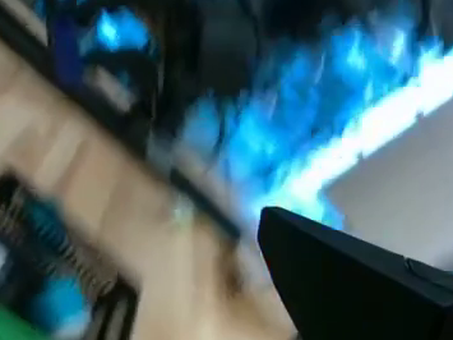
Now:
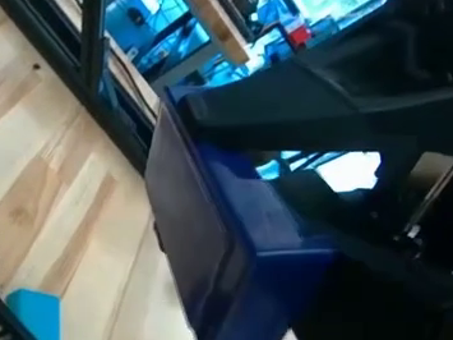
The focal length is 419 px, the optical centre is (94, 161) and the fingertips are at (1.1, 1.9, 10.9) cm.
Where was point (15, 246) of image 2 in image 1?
[25, 171]
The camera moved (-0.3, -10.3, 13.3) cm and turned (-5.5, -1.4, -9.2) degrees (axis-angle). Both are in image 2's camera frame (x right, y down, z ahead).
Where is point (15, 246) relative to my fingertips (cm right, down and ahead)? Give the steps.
Same point in image 1: (25, 171)
Lens distortion: small
With the camera's turn undone = (25, 171) rotated by (5.5, 1.4, 9.2) degrees = (38, 121)
Shift in y = 121 - 246 = -125 px
Pixels from centre = 121 - 161 = -40 px
Depth = (focal length · move down - pixels from centre · move ahead) / shift = (419 · (-10.3) - (-40) · 13.3) / (-125) = (-4315.7 - (-532)) / (-125) = -3783.7 / (-125) = 30.3 cm
Right of the camera = (x - centre x) · depth / focal length = (15 - 94) · 30.3 / 419 = -5.7 cm
Down from the camera = (y - centre y) · depth / focal length = (246 - 161) · 30.3 / 419 = 6.1 cm
From the fingertips = (right, down, depth) - fingertips = (-5.7, 6.1, 30.3) - (1.1, 1.9, 10.9) = (-6.8, 4.2, 19.4) cm
Between the fingers? no
